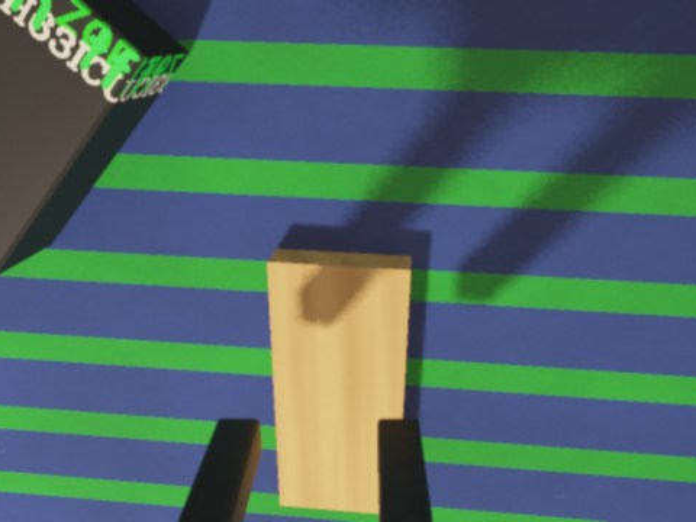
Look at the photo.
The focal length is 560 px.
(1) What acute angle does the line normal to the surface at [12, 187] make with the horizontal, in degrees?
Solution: 90
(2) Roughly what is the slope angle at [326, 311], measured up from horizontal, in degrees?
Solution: 0
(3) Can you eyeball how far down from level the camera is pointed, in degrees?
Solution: 66
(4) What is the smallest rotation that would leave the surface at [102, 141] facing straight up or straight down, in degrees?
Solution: 90
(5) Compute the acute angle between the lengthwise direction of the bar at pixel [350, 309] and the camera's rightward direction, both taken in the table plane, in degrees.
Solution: 90
